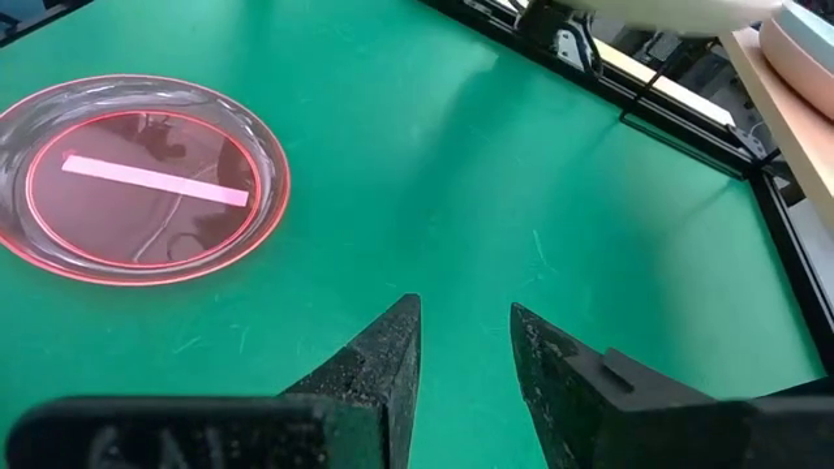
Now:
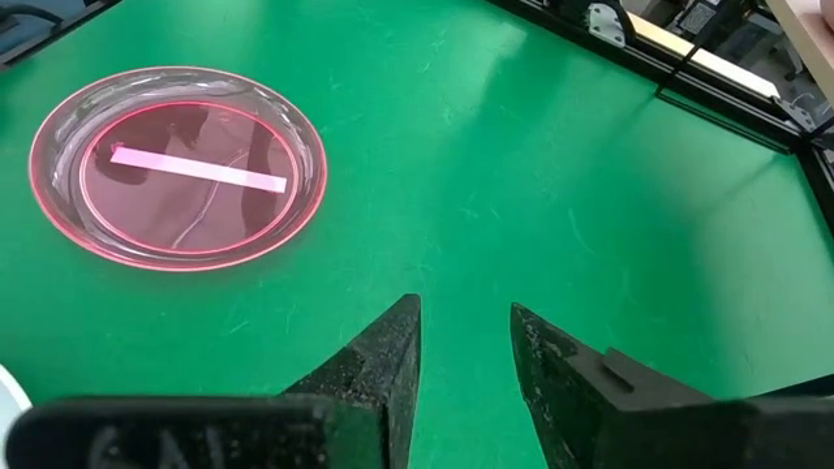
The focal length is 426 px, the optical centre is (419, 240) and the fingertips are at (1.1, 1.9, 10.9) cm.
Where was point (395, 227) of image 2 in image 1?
[358, 242]
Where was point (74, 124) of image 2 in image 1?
[22, 130]
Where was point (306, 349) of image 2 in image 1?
[262, 367]
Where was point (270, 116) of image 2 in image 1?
[233, 128]
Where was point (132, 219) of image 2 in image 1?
[84, 230]
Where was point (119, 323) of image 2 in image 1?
[60, 339]
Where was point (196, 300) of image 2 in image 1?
[147, 315]
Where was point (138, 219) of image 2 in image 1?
[93, 231]
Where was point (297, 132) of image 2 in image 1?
[261, 145]
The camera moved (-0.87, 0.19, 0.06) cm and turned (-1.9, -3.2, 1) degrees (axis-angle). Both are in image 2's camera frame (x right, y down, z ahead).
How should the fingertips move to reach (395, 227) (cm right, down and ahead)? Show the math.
Same point in image 1: (358, 242)
Lens distortion: small
Without the rotation = (358, 242) rotated by (1.9, 3.2, -1) degrees = (382, 229)
Disparity in x = 382 − 395 = -13 px
Pixels from centre = 382 − 419 = -37 px
Depth = (focal length × move right − pixels from centre × move ahead) / disparity = (426 × (-0.87) − (-37) × 0.06) / (-13) = (-370.62 − (-2.22)) / (-13) = -368.4 / (-13) = 28.3 cm
Right of the camera = (x − centre x) × depth / focal length = (395 − 419) × 28.3 / 426 = -1.6 cm
Down from the camera = (y − centre y) × depth / focal length = (227 − 240) × 28.3 / 426 = -0.9 cm
From the fingertips = (right, down, depth) − fingertips = (-1.6, -0.9, 28.3) − (1.1, 1.9, 10.9) = (-2.7, -2.8, 17.4) cm
Between the fingers? no
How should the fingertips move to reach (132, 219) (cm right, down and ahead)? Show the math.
Same point in image 1: (84, 230)
Lens distortion: small, but the parallax is too slight for a reliable depth
Depth ≈ 23.3 cm
Right of the camera ≈ -15.9 cm
Down from the camera ≈ -1.2 cm
From the fingertips = (right, down, depth) − fingertips = (-15.9, -1.2, 23.3) − (1.1, 1.9, 10.9) = (-17.0, -3.1, 12.4) cm
Between the fingers? no
